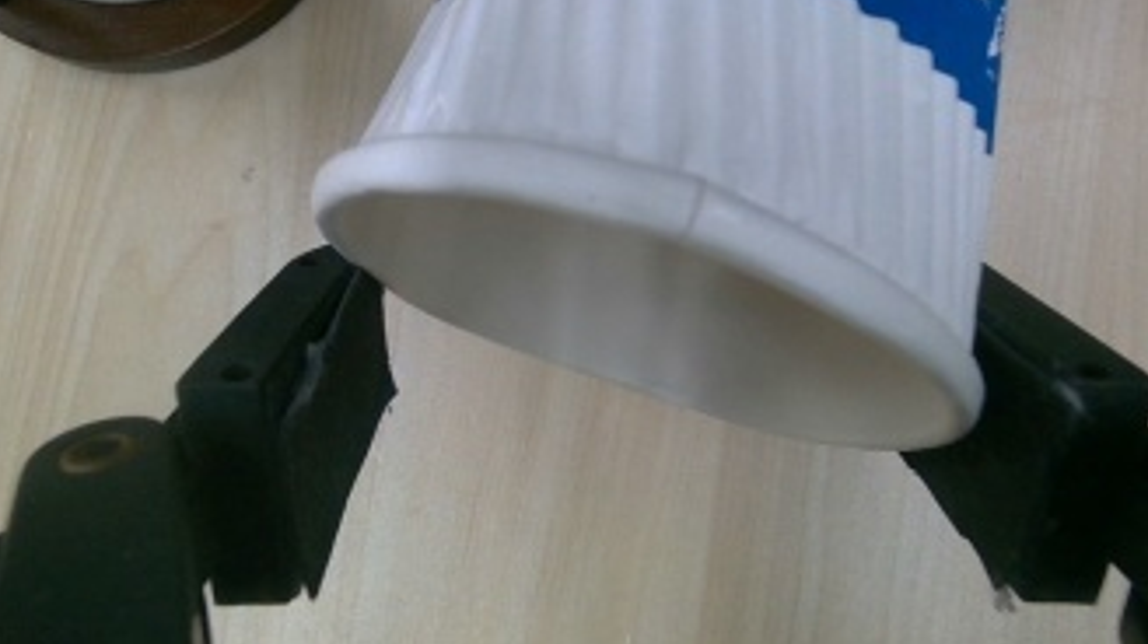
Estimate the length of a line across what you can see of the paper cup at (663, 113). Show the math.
True size ≈ 5.0 cm
Endpoints: (389, 94), (989, 136)
Size in pixels = √((989 − 389)² + (136 − 94)²) = 601 px
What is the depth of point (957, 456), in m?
0.078
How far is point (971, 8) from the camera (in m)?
0.061
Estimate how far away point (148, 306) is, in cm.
18.6
